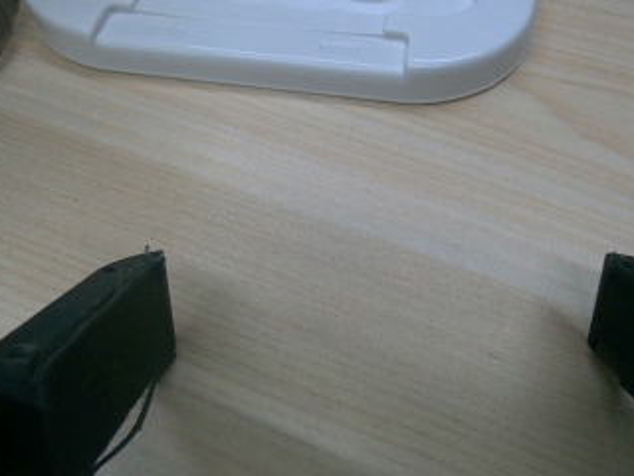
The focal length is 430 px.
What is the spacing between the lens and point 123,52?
0.134m

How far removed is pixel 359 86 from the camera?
12.6 centimetres

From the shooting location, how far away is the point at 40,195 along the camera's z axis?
122mm

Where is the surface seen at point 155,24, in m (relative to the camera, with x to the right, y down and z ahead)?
(-0.050, -0.066, 0.136)

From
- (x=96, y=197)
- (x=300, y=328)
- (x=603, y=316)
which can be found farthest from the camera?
(x=96, y=197)

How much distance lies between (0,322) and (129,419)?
0.137 feet

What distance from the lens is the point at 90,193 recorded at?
4.76 inches

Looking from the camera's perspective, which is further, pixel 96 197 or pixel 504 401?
pixel 96 197

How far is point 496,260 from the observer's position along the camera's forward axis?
104mm

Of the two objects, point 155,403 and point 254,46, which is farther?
point 254,46

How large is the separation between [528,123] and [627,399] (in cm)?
7.7

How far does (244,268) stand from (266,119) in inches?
1.88

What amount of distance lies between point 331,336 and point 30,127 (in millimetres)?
110

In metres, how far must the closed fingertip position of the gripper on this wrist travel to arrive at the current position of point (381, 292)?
0.011

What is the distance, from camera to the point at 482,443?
86mm

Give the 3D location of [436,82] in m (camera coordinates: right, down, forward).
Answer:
(0.035, -0.045, 0.122)

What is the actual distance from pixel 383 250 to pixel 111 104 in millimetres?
95

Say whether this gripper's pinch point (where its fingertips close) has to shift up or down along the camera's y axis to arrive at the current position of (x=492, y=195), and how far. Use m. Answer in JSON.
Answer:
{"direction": "up", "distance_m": 0.018}

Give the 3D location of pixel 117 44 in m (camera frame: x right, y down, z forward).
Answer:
(-0.060, -0.058, 0.133)

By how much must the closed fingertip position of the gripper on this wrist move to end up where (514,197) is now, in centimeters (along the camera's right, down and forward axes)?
(3.7, -1.7, 0.0)

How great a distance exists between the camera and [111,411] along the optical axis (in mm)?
67

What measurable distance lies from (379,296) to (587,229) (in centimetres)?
5.7

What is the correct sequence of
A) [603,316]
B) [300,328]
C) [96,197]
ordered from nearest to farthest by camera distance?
[603,316], [300,328], [96,197]

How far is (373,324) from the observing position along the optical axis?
0.099 metres

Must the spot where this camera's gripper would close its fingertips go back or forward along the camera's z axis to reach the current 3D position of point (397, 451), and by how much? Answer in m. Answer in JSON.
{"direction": "back", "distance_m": 0.025}

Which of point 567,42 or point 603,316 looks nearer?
point 603,316

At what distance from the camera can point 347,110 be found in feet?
0.423
